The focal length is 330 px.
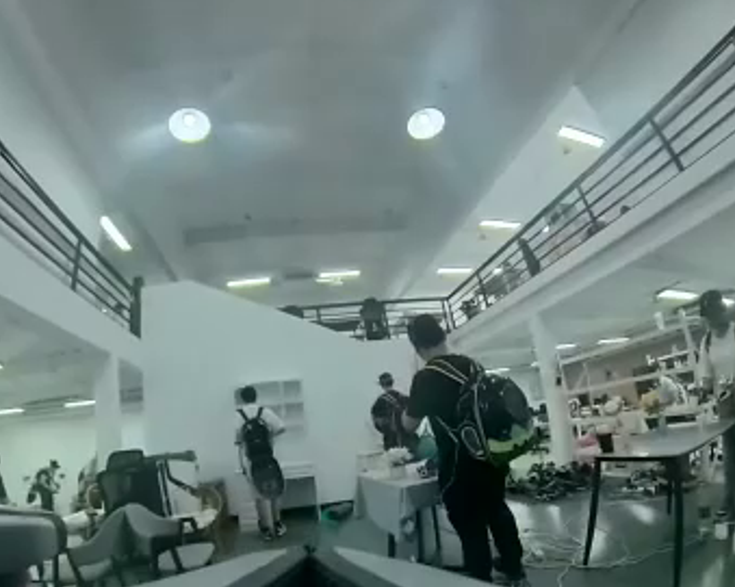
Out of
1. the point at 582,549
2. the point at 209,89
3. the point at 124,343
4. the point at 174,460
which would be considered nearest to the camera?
the point at 582,549

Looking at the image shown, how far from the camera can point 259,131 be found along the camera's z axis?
5.63 meters

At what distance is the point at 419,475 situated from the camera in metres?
1.90

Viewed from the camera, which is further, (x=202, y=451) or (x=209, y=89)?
(x=209, y=89)

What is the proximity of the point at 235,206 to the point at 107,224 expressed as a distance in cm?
276.9

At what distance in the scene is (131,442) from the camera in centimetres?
467.9

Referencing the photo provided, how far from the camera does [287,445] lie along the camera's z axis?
4240 millimetres

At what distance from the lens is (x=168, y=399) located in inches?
160.50

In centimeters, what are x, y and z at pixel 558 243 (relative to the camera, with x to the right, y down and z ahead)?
(306.1, -90.2, 523.3)

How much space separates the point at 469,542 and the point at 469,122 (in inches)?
263.99

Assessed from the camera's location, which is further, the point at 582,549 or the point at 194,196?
the point at 194,196

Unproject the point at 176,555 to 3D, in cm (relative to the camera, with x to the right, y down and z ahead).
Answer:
(-105.7, 144.2, 124.9)

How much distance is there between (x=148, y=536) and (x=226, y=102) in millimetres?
5898

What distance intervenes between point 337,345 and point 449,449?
3751 millimetres

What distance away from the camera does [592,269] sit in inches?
167.80

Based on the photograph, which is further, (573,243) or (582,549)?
(573,243)

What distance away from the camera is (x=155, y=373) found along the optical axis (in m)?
4.21

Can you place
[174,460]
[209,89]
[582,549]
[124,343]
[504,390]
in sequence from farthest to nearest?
[209,89]
[124,343]
[174,460]
[582,549]
[504,390]

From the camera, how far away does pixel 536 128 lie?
6.19 m

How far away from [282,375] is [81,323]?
286.6 cm

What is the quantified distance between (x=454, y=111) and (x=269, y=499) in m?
6.95

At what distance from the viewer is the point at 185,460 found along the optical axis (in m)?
2.88

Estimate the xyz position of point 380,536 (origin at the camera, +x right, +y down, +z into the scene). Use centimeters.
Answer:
(22.3, 247.4, 281.2)
